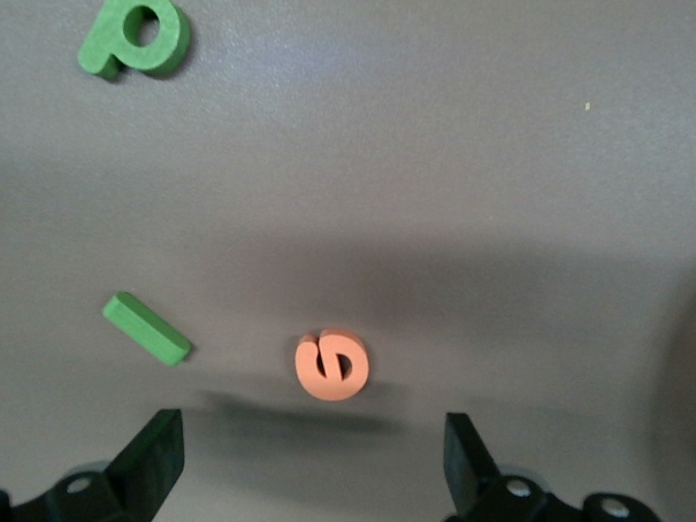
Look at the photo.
* **Distance (point (367, 39), point (313, 284)) (cm):** 8.3
* **range to point (313, 284) (cm):** 15.8
* **depth reading for point (188, 306) (cm):** 15.9
* **point (412, 91) distance to camera (cm):** 14.5
* **viewer distance to point (367, 39) (cm):** 14.2
* **point (257, 110) depth estimate (cm):** 14.6
* **point (595, 58) depth from viewpoint (cm):** 14.2
